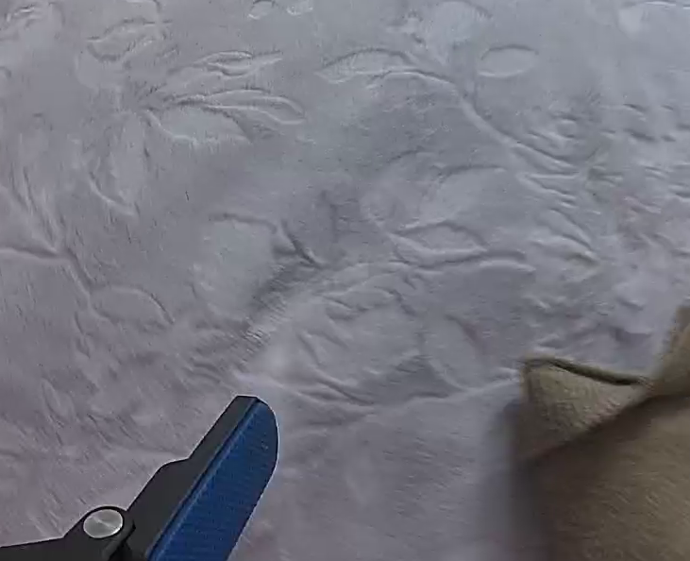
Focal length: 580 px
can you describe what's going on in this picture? a pale, greyish-lilac plush cloth with an embossed leafy pattern fills most of the view. a folded brown or tan piece of fabric sits at the lower right, and a black and blue gripper finger reaches in from the lower left.
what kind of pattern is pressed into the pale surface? raised leaves and stems
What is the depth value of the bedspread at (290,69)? 20.7cm
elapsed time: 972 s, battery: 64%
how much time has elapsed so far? 972 seconds have elapsed.
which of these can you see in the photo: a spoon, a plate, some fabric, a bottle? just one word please fabric
